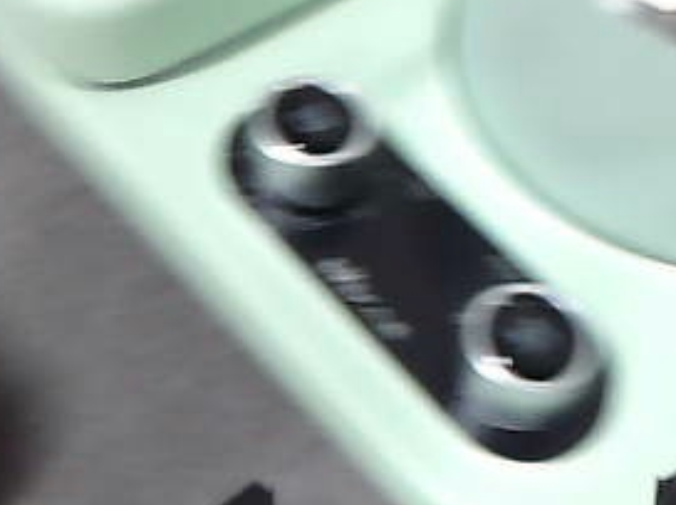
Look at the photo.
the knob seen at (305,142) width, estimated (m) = 0.035
